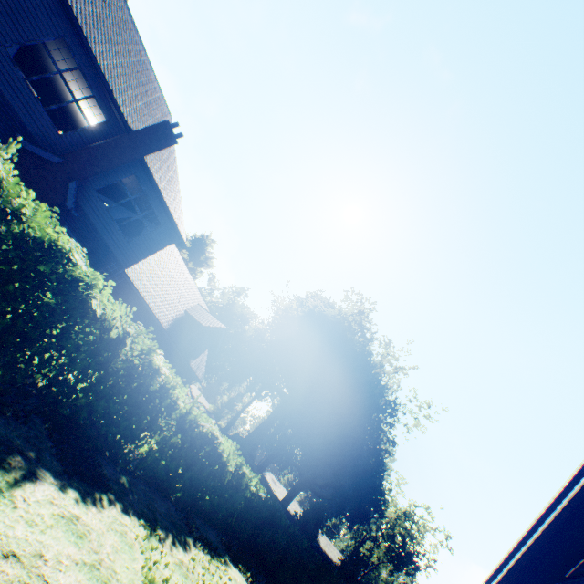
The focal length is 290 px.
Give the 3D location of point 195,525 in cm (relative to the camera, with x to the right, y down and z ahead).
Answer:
(-326, 789, 988)

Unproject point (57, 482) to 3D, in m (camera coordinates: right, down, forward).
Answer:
(-3.76, 3.06, 4.70)

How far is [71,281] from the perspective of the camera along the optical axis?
5.43 meters

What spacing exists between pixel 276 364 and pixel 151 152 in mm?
39145

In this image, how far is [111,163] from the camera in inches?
500

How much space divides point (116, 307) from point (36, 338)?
1.74m

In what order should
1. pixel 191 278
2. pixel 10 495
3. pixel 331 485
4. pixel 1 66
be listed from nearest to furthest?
pixel 10 495, pixel 1 66, pixel 191 278, pixel 331 485

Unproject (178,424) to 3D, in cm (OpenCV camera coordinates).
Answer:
(-326, 381, 838)

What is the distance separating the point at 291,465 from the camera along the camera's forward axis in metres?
53.7

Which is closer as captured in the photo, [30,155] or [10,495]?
[10,495]

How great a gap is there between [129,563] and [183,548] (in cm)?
338

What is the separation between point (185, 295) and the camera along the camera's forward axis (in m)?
22.0

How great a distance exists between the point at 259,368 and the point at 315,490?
25965 millimetres

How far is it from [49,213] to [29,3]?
11.1 meters

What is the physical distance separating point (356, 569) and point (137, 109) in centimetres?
5577

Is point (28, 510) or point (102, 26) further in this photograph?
point (102, 26)

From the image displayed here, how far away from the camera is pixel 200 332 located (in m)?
23.0

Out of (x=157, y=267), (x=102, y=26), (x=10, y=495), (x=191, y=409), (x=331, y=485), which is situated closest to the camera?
(x=10, y=495)

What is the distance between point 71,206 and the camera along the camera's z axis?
40.0 feet

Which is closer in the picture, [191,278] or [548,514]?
[548,514]

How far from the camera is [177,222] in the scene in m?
16.1

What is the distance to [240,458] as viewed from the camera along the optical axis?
1185 cm

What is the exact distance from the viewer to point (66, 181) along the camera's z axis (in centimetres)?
1185
